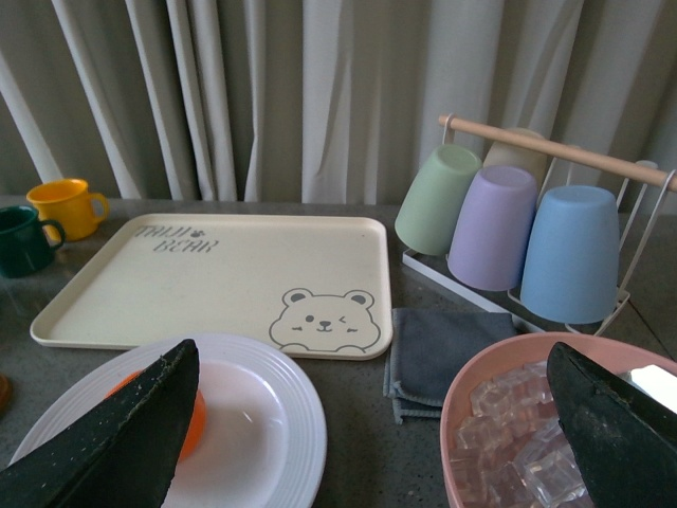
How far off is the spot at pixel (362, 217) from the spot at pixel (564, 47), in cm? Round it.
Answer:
34 cm
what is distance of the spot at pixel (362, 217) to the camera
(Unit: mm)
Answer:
654 mm
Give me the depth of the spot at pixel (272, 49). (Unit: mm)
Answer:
577 mm
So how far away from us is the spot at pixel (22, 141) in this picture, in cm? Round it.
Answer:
69 cm
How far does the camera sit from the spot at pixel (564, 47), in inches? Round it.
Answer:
20 in
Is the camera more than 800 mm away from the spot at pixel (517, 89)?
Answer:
no
